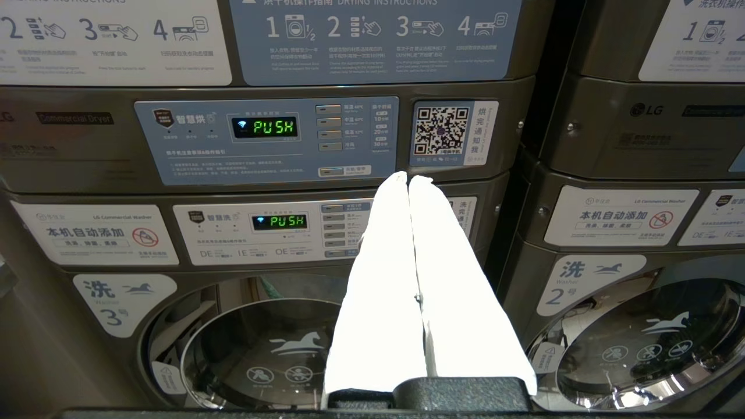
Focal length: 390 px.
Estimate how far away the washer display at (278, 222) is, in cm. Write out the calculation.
Real span ≈ 7.1 cm
Opposite edges: (253, 223), (307, 221)
Span in pixels = √((307 − 253)² + (223 − 221)²) = 54 px
Depth = focal length × real span / span in pixels = 390 × 7.1 / 54 = 51.3 cm
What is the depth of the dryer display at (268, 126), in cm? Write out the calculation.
Real span ≈ 7.0 cm
Opposite edges: (233, 128), (297, 126)
Span in pixels = √((297 − 233)² + (128 − 126)²) = 64 px
Depth = focal length × real span / span in pixels = 390 × 7.0 / 64 = 42.7 cm
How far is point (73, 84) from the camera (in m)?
0.389
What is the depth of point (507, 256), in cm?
66.6
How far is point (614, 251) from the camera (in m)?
0.597
